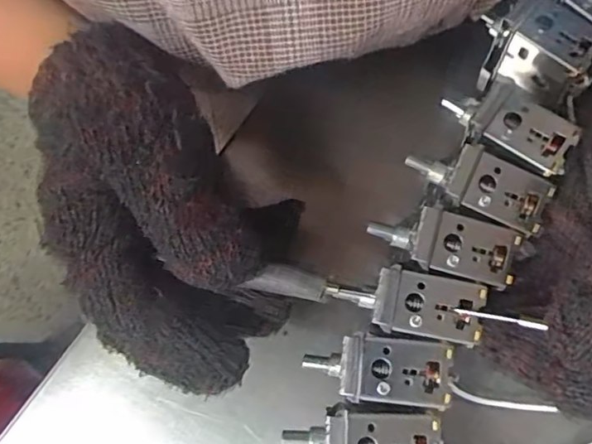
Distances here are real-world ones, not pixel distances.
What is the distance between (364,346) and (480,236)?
0.058 m

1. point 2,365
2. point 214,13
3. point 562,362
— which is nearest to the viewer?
point 562,362

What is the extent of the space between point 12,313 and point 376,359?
1195 mm

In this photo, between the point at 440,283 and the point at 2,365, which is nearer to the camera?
the point at 440,283

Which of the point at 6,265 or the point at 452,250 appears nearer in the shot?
the point at 452,250

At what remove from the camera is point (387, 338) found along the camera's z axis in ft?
0.641

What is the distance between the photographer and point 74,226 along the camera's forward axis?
0.192m

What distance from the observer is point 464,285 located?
0.197 meters

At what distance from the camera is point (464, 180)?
0.662 feet

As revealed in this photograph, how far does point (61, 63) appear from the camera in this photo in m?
0.211

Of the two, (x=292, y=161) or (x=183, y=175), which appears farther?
(x=292, y=161)

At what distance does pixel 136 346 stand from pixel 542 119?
0.553 ft

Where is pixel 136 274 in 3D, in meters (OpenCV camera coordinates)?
(-0.054, 0.018, 0.194)

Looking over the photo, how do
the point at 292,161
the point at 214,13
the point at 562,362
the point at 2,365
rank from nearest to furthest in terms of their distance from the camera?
the point at 562,362, the point at 214,13, the point at 292,161, the point at 2,365

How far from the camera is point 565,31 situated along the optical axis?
0.218m

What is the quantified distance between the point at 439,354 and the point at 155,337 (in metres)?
0.096

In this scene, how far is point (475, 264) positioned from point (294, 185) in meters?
0.152

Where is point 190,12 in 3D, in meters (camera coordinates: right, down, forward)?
(-0.034, -0.067, 0.182)

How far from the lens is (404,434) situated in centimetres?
18.7

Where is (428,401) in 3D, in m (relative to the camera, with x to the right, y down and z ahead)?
(0.045, 0.061, 0.188)

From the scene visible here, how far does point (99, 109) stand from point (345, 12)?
88 mm

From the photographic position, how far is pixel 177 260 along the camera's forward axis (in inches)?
7.33

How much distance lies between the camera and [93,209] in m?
0.193
